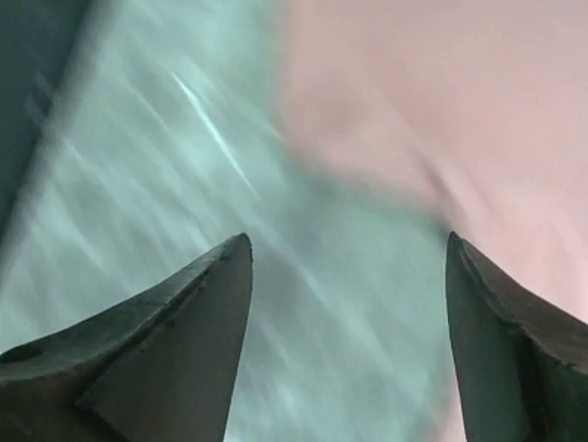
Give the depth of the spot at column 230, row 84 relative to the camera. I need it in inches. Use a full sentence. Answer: The depth of the spot at column 230, row 84 is 8.8 inches.
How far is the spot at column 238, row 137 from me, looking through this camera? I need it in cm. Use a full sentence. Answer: The camera is separated from the spot at column 238, row 137 by 22.9 centimetres.
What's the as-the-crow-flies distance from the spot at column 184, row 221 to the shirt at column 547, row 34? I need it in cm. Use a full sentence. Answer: The distance separating the spot at column 184, row 221 and the shirt at column 547, row 34 is roughly 16.4 centimetres.
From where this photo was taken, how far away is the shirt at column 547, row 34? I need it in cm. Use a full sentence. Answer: The estimated depth of the shirt at column 547, row 34 from the camera is 21.8 centimetres.
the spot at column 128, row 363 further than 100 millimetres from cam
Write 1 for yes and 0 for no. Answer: 0
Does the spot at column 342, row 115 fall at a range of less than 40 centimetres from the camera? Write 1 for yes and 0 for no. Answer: 1
